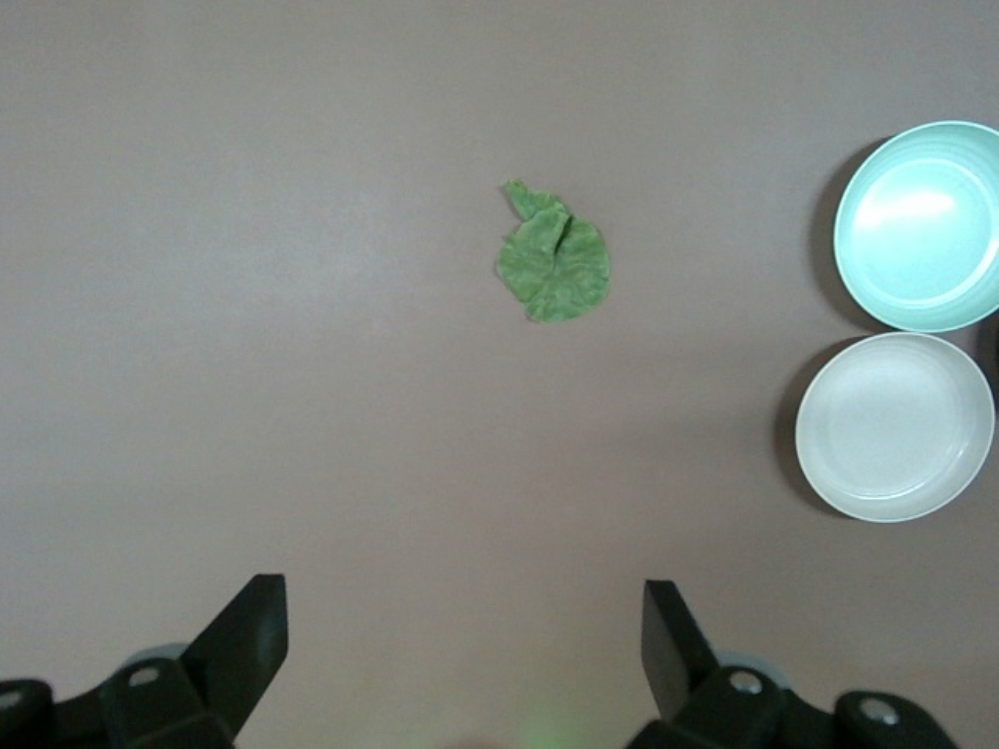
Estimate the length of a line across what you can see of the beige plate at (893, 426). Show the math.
Actual size ≈ 19.8 cm
Opposite edges: (895, 333), (895, 521)
Apparent size = 521 - 333 = 188 px
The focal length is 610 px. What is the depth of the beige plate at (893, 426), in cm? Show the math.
Distance from the camera = focal length · actual size / apparent size = 610 · 19.8 / 188 = 64.2 cm
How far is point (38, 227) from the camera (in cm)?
62.0
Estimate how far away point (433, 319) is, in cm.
62.6
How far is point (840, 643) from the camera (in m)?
0.67
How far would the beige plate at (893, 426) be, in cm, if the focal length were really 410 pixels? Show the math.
Distance from the camera = focal length · actual size / apparent size = 410 · 19.8 / 188 = 43.2 cm
